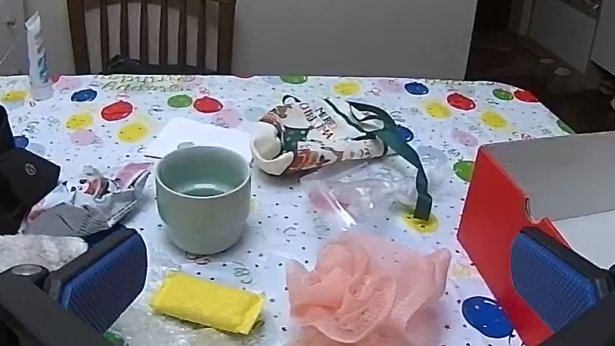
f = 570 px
Query: If the camera pans steadily, which direction, right or left, keeps the white paper at pixel (181,128) in view the longest?
[A] left
[B] right
Result: A
Query: To centre the yellow sponge in the photo, should the camera be panned left or right?
[A] right
[B] left
Result: B
